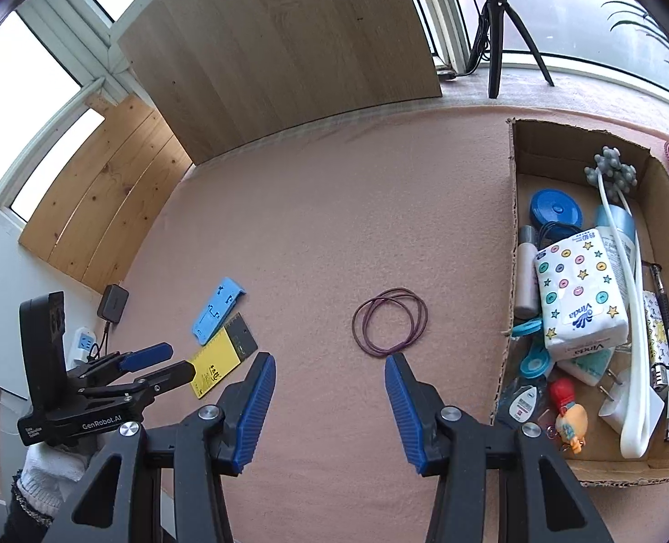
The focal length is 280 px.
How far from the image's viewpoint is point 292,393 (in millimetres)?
210

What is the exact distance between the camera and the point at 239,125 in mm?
477

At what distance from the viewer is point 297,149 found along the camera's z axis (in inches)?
15.85

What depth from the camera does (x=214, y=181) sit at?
47.7 centimetres

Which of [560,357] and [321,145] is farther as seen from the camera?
[321,145]

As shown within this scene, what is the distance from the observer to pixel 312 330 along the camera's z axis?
233mm

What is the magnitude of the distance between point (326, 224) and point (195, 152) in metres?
0.46

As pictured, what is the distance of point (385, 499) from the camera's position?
0.462 feet

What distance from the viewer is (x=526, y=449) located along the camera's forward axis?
0.171 ft

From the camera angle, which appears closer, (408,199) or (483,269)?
(483,269)

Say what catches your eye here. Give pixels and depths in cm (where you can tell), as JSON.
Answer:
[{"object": "small black box", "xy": [113, 301], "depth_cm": 38.9}, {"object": "white power strip", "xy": [83, 343]}, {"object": "cardboard box", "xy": [521, 219]}]

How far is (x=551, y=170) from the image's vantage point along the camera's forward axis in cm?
19.4

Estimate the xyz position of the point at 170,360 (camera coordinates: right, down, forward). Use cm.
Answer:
(-20.1, 10.7, 28.8)

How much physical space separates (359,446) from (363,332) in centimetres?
8.7

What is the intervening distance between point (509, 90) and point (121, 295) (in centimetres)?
74.5

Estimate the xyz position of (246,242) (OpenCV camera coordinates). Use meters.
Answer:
(-0.108, -0.037, 0.332)

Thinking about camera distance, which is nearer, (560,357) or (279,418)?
(560,357)

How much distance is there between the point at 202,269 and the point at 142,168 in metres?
0.39
